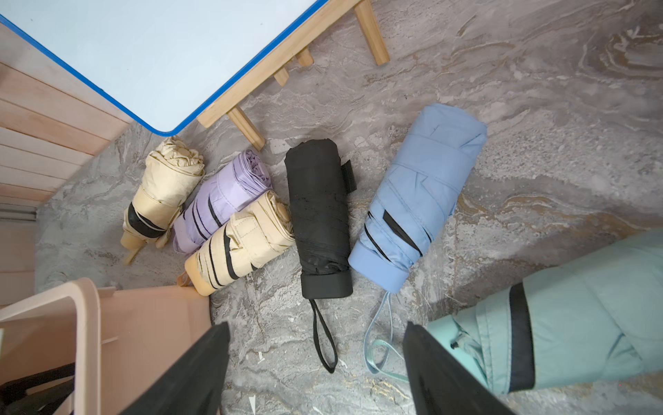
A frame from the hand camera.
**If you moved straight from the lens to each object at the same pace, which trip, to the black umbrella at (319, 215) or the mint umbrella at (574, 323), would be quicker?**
the mint umbrella

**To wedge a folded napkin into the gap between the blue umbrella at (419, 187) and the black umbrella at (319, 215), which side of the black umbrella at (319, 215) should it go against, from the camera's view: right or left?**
right

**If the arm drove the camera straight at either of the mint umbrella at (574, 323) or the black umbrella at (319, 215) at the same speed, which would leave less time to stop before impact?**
the mint umbrella

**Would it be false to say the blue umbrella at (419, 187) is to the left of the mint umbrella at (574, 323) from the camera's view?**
no

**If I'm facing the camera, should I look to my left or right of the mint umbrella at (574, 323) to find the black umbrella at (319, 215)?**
right

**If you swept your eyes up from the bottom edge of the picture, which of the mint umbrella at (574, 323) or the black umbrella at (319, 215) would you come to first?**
the mint umbrella

